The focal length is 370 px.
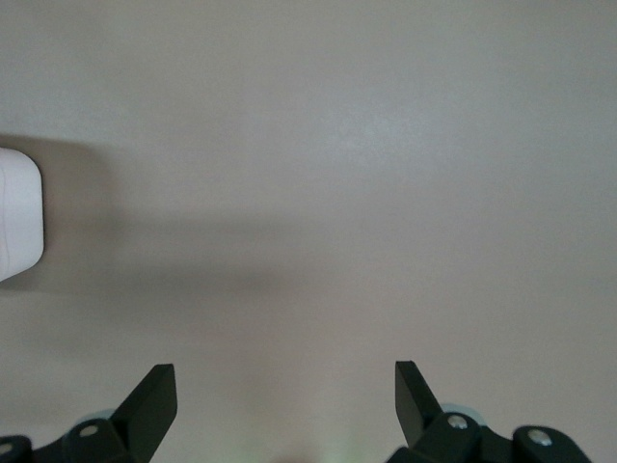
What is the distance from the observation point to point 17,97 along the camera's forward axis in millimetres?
578

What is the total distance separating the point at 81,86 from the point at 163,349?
1.476 feet

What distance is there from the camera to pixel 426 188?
1.962ft

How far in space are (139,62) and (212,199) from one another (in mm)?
235

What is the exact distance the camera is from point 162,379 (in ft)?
0.447

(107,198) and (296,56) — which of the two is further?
(107,198)

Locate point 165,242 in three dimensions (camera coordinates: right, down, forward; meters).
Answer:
(-0.241, 0.016, 0.617)

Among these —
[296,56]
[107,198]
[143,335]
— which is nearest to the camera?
[296,56]

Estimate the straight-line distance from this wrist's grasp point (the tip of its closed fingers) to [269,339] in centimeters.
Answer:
50.0

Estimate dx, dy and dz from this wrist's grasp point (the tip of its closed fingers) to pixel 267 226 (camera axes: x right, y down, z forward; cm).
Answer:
(-6.0, -7.1, 44.7)

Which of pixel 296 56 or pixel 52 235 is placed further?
pixel 52 235

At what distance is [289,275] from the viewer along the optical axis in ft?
2.050

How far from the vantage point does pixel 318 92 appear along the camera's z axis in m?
0.573

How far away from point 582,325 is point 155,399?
733mm

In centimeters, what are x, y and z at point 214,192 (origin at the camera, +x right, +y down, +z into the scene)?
(-15.5, -6.5, 60.2)

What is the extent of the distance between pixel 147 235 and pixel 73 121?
0.696 ft

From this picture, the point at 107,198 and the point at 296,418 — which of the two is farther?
the point at 296,418

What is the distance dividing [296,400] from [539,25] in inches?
28.44

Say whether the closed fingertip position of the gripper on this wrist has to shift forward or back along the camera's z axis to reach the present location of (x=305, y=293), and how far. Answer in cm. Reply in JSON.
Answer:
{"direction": "forward", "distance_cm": 46.7}

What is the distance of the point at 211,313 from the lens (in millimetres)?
638

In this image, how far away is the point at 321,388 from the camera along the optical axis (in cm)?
66.1

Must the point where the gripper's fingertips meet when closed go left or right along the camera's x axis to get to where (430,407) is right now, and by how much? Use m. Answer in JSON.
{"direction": "right", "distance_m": 0.049}

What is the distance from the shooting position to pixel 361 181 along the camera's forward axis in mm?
597

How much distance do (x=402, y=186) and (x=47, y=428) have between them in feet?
2.524

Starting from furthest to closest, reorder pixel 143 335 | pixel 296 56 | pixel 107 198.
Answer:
pixel 143 335, pixel 107 198, pixel 296 56

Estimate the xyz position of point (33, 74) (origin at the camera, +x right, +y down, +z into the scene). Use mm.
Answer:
(-430, -245, 572)

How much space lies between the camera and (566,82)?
56.8 cm
